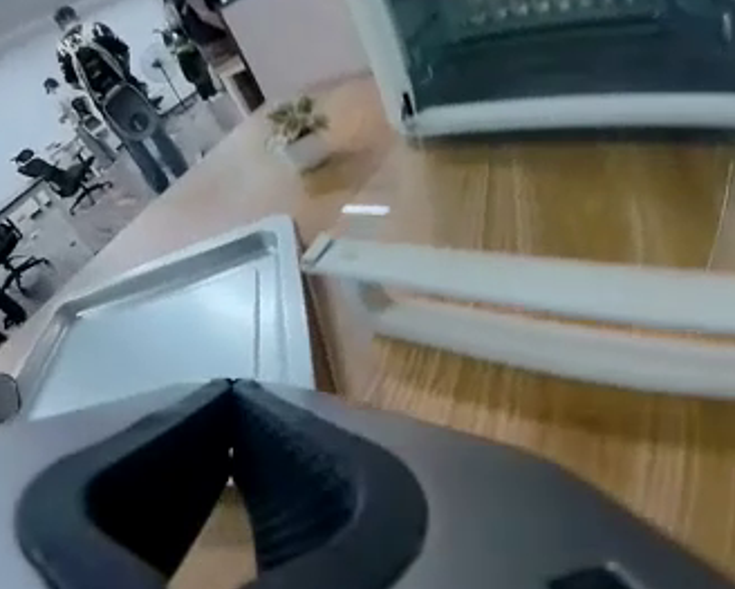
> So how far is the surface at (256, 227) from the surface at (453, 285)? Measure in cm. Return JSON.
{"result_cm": 20.4}
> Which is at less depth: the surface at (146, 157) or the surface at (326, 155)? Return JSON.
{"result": "surface at (326, 155)"}
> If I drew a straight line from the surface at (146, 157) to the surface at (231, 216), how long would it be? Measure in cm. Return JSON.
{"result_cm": 253.1}
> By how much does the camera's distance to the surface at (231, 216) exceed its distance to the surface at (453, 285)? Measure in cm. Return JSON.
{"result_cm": 19.1}
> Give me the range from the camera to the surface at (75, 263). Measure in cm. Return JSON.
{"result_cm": 195.0}
